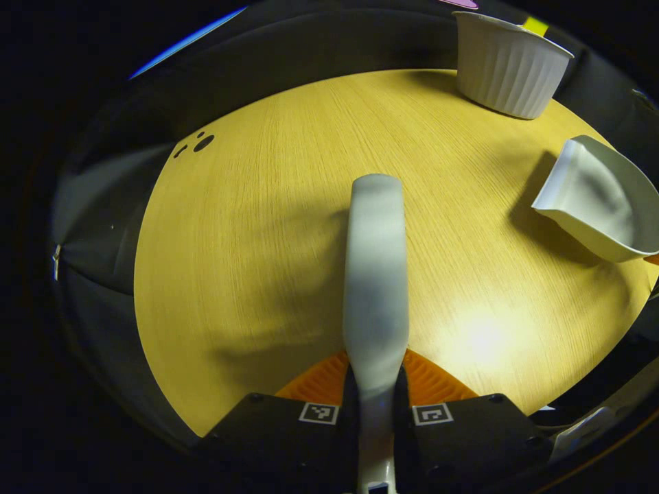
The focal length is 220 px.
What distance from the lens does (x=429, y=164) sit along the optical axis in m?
0.196

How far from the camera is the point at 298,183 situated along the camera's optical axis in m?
0.226

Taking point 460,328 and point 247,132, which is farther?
point 247,132

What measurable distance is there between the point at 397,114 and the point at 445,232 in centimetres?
20.1

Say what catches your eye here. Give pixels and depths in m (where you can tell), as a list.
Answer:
- small broom (375, 267)
- white ribbed garbage bin (511, 65)
- wooden table (243, 261): 0.212 m
- dustpan (604, 199)

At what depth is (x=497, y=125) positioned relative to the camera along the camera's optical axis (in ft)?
0.638

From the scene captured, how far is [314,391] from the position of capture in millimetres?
86

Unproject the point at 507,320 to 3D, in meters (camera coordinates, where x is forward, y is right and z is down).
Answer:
(0.127, 0.143, 0.070)

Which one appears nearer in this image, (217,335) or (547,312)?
(547,312)

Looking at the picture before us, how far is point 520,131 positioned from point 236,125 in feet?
1.553

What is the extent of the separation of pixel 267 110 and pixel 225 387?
0.472 m

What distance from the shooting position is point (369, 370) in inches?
3.64

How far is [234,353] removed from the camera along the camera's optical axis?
0.596 feet

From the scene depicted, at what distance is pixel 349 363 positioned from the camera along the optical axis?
0.363ft

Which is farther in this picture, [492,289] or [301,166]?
[301,166]

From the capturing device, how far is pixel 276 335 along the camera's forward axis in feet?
0.580

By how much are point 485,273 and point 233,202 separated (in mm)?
279

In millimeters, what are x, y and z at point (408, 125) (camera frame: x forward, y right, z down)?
(223, 90, -174)
